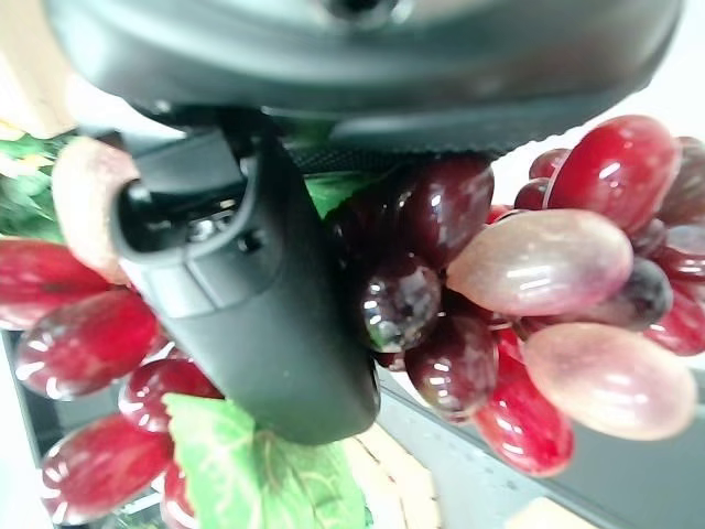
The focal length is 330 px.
> Tell me how far into the scene pixel (100, 151) sits, measured from the camera. Give it in centimeters.
From the lens, pixel (100, 151) is about 6.8 centimetres away.
> How far does pixel (152, 227) sit from pixel (478, 257)? Give it in centimeters.
The estimated distance from pixel (152, 227) to pixel (478, 257) is 6.5 centimetres.
> What's the depth of pixel (303, 236) in this frame? Give it in centimeters.
The camera sees pixel (303, 236) at a depth of 6.0 centimetres.
> Estimate how far from the lens pixel (443, 47) is. Give it in centimeters.
The estimated depth of pixel (443, 47) from the camera is 4.0 centimetres.
> Tell me the distance between pixel (303, 236) and pixel (443, 47). Give it in centimeters.
Going straight from pixel (303, 236) to pixel (443, 47) covers 3.5 centimetres.
> Which is closest to the camera between pixel (521, 442) and pixel (152, 227)?
Between pixel (521, 442) and pixel (152, 227), the one that comes first in depth is pixel (152, 227).
